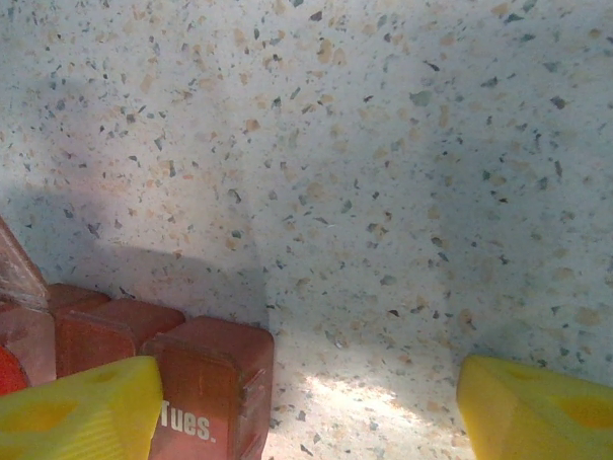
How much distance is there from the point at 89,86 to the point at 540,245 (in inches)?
5.20

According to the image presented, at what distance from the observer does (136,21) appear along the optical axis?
0.371 ft

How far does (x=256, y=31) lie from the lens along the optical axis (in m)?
0.101

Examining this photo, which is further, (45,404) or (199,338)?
(199,338)

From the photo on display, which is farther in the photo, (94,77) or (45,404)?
(94,77)

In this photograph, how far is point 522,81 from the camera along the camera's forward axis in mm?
83

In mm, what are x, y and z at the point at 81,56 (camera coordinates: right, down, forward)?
(-70, -54, 121)

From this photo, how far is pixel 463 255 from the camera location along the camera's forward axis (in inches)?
3.56

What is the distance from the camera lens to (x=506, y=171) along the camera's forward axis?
86 mm

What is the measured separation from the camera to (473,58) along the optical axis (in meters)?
0.085

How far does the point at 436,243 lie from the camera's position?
0.092 meters

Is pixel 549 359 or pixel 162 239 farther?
pixel 162 239

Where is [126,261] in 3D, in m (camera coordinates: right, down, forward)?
(-0.057, 0.010, 0.124)

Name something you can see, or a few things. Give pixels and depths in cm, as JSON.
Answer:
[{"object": "pill containers", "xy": [206, 387], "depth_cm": 9.1}]

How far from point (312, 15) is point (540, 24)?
5.0cm

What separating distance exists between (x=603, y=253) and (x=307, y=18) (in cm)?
8.4

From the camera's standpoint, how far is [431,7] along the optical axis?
0.087 metres

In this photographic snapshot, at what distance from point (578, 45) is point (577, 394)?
0.067 m
